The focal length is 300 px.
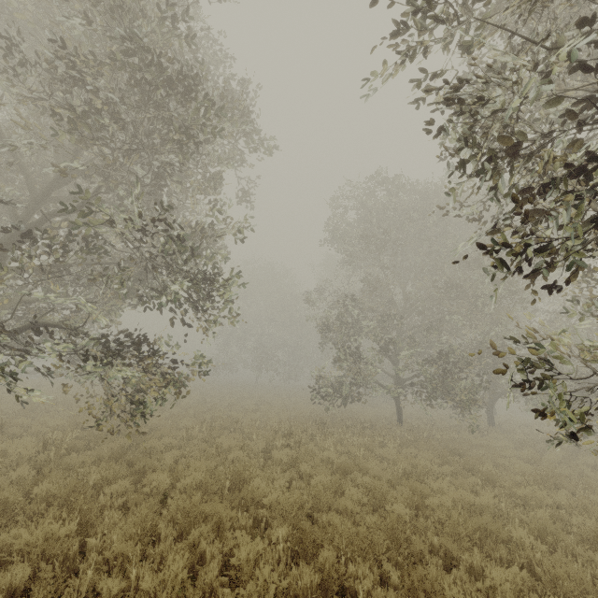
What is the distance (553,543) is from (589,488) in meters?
4.83

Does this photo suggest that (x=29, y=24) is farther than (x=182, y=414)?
No

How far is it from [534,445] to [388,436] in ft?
22.4

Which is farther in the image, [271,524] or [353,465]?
[353,465]

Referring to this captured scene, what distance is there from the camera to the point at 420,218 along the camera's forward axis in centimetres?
1588

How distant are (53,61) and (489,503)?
1222 cm

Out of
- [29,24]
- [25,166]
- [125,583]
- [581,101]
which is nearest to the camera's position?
[581,101]

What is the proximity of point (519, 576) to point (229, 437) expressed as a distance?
8.64m

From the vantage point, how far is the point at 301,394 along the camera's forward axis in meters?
30.5

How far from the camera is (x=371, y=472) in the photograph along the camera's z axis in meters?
8.45

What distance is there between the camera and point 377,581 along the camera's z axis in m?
4.17

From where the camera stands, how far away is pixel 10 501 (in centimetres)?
514

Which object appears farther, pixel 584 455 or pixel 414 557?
pixel 584 455

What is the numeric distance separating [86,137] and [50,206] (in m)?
6.87

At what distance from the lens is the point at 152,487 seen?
6363 mm

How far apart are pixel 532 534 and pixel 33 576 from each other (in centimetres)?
837

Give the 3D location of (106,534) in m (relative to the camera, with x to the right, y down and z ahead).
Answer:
(-2.99, 3.67, 4.65)

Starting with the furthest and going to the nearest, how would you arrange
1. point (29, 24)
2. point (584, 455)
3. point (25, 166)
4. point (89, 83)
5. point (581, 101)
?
point (584, 455)
point (25, 166)
point (29, 24)
point (89, 83)
point (581, 101)

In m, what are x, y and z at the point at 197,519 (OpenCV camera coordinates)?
(-1.75, 3.80, 5.17)

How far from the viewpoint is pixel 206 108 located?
5652 mm

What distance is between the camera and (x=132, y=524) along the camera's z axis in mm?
4957

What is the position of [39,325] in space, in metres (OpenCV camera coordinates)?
(-6.63, 0.68, 7.64)
